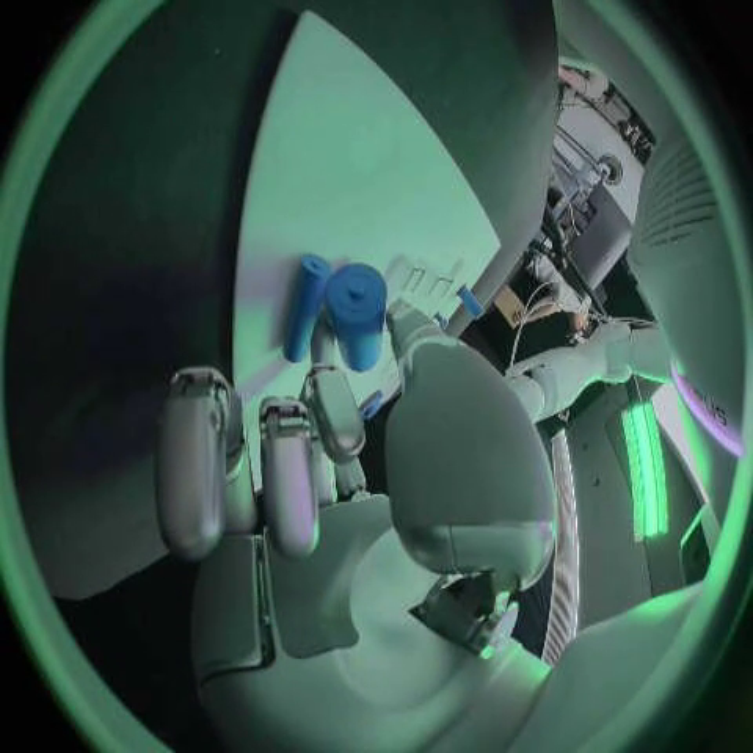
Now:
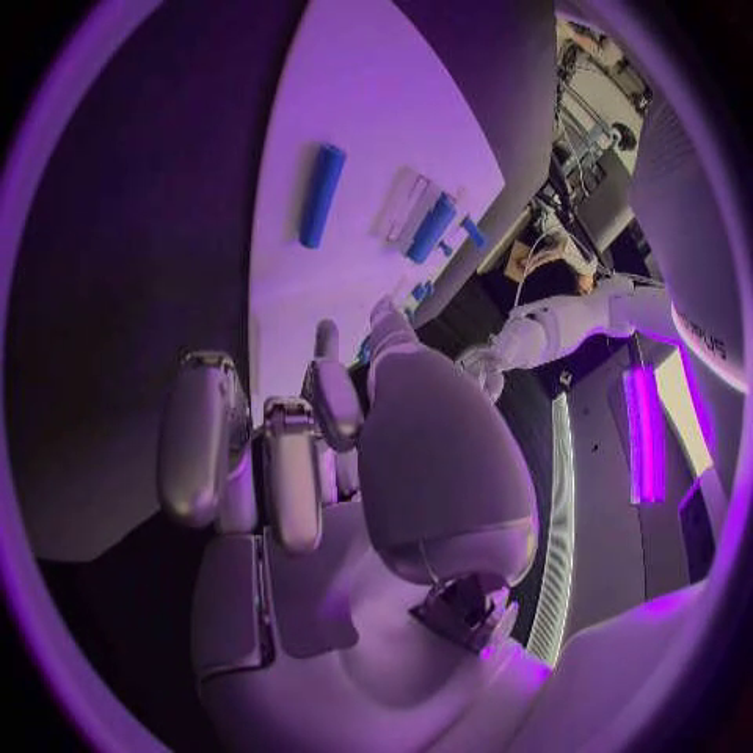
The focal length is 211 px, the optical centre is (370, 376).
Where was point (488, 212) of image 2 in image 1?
[483, 276]
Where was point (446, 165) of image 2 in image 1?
[442, 245]
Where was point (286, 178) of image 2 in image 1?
[264, 293]
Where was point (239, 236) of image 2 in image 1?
[218, 352]
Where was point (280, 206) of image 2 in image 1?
[260, 321]
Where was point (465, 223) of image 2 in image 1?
[460, 293]
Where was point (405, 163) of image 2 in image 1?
[399, 253]
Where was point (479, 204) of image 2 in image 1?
[474, 272]
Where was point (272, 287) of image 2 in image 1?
[258, 392]
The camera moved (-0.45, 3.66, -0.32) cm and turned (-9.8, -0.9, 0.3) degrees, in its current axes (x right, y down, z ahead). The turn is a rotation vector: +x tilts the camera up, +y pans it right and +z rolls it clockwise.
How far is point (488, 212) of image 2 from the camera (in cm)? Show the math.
Match in image 1: (483, 276)
Lens distortion: too large to triangulate
Depth ~ 32.4 cm
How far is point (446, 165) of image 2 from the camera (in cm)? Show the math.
Match in image 1: (442, 245)
Lens distortion: too large to triangulate
Depth ~ 15.3 cm
